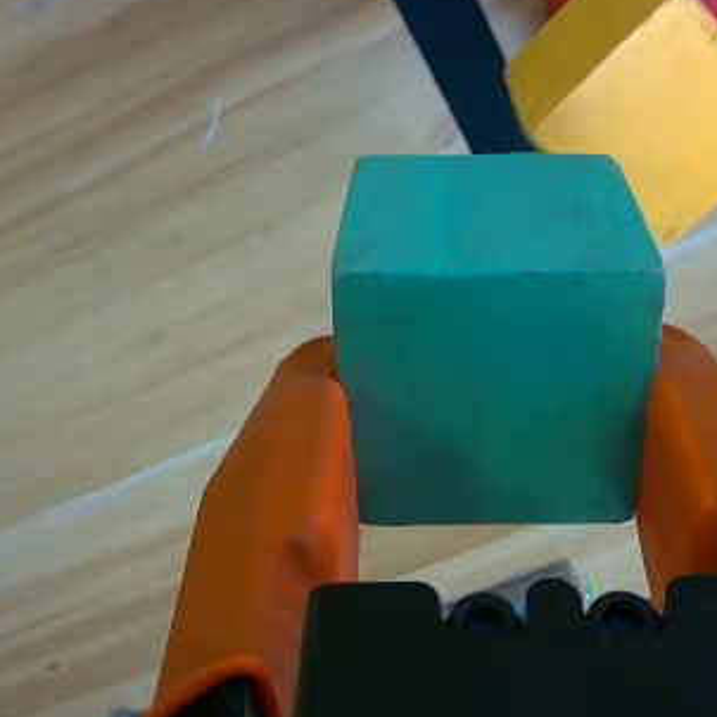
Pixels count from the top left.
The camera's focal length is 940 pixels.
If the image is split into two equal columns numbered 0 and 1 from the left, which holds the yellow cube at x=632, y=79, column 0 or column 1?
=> Column 1
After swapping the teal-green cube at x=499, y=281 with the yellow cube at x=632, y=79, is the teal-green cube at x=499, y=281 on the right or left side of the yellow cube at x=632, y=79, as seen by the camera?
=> Right
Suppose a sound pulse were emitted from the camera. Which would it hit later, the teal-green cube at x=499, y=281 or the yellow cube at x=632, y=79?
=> The yellow cube
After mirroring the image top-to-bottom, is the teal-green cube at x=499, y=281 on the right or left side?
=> Right
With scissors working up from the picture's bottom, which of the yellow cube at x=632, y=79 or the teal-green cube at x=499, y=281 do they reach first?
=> The teal-green cube
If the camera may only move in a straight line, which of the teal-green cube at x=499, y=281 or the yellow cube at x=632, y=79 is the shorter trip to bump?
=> The teal-green cube
